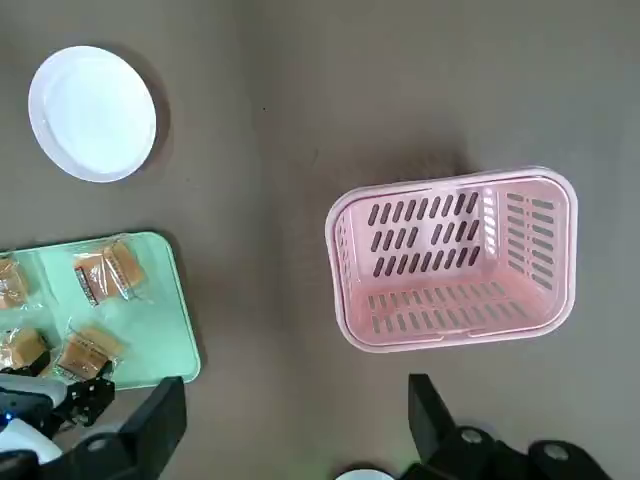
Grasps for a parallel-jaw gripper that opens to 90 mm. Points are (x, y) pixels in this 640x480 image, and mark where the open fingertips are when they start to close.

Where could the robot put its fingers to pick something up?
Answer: [[105, 243], [117, 298]]

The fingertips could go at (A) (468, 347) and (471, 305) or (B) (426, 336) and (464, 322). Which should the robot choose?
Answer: A

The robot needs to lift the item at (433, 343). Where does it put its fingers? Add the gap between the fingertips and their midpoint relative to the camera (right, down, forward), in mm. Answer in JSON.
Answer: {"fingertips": [[438, 158], [438, 204]], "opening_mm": 53, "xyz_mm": [137, -70, 451]}

